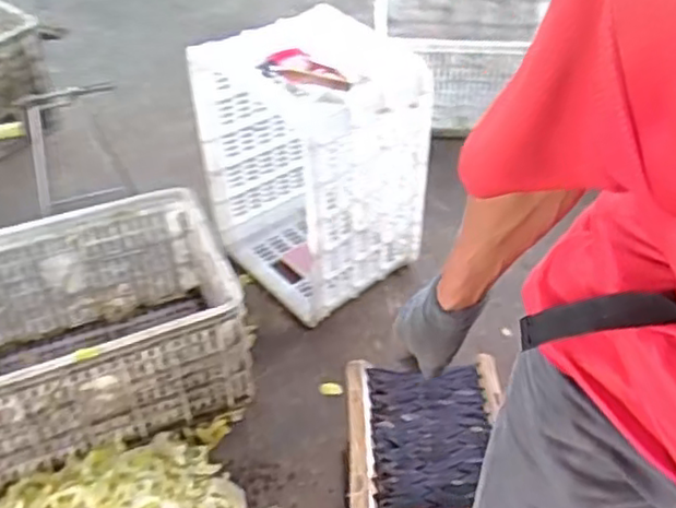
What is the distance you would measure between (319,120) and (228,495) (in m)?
0.661

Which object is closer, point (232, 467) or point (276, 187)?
point (232, 467)

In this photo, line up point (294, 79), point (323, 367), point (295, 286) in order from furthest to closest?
point (295, 286) → point (323, 367) → point (294, 79)

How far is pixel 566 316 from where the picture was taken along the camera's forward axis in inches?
19.78

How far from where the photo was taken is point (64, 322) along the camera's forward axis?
1.518m

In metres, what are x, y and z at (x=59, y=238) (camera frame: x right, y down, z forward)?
(-0.504, -0.027, 1.400)

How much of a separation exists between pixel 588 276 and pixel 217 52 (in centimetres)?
105.4

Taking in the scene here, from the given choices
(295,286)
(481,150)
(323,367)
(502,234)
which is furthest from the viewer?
(295,286)

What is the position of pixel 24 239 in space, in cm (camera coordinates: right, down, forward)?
(-55.4, -2.4, 137.1)

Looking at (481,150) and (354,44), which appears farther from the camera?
(354,44)

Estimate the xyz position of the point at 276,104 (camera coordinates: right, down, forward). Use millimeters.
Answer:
(-99, -245, 1237)

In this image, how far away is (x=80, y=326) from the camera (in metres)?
1.539

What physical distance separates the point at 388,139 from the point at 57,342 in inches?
30.29

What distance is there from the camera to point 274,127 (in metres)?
1.595

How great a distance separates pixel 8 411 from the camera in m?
1.173

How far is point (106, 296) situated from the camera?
1.526m

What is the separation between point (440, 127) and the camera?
77.35 inches

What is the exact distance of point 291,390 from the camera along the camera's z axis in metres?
1.410

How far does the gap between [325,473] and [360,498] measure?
0.305 metres

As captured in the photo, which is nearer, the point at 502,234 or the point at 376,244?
the point at 502,234

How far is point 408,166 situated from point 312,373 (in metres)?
0.444

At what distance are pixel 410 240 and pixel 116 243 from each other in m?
0.596

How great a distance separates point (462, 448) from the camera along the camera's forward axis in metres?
1.061
